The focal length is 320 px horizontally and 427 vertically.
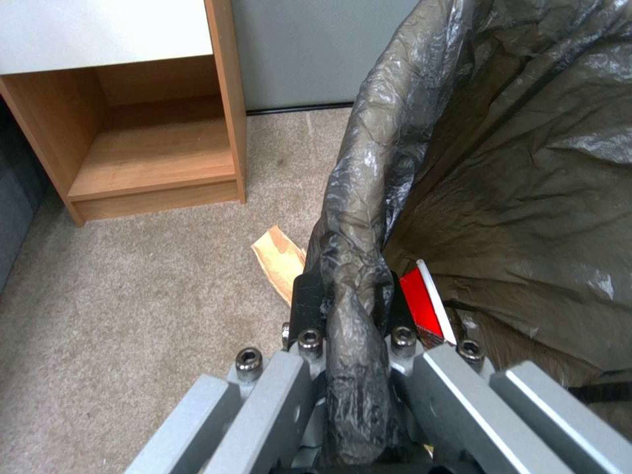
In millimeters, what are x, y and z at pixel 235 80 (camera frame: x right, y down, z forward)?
(-186, -280, 749)

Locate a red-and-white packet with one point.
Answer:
(422,307)

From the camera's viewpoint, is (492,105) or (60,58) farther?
(60,58)

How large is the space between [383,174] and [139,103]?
3.144 ft

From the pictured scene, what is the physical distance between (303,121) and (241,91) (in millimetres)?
193

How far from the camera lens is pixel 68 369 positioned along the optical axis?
55.0 centimetres

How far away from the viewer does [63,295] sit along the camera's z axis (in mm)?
632

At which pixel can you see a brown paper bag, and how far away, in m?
[280, 259], 0.629 m

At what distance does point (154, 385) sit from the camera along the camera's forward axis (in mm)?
534

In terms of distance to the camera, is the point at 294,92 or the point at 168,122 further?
the point at 294,92

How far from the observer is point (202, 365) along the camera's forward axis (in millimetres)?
551

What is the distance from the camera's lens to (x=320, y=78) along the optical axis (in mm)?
929

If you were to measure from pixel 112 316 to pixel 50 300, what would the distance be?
14.1 centimetres

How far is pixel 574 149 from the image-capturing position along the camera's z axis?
0.628 feet

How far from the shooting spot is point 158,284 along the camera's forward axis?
644 mm

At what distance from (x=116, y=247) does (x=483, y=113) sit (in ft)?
2.420

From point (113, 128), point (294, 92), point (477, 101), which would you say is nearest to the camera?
point (477, 101)

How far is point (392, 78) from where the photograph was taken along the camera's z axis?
13.8 cm

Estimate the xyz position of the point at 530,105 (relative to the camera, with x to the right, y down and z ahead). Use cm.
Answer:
(13.0, -6.1, 19.2)
